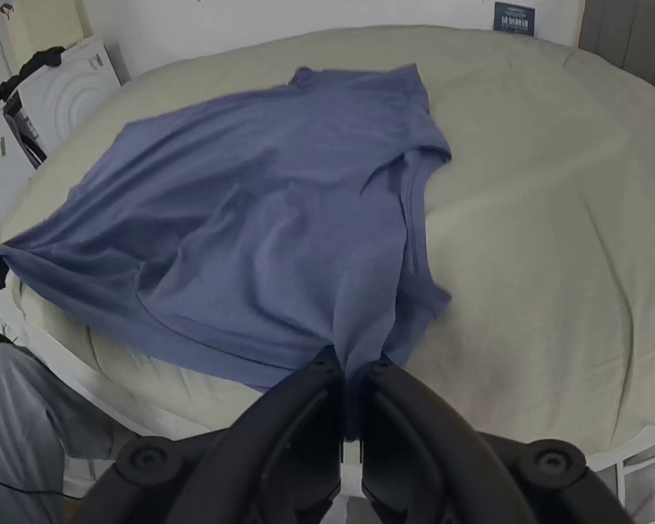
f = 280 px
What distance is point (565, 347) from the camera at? 14.5 centimetres
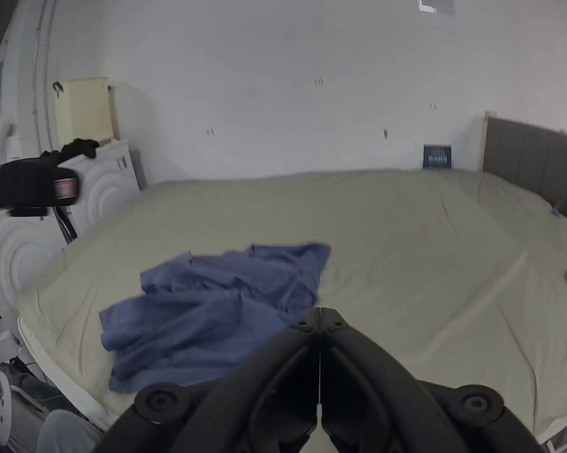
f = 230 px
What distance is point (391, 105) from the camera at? 95.5 centimetres
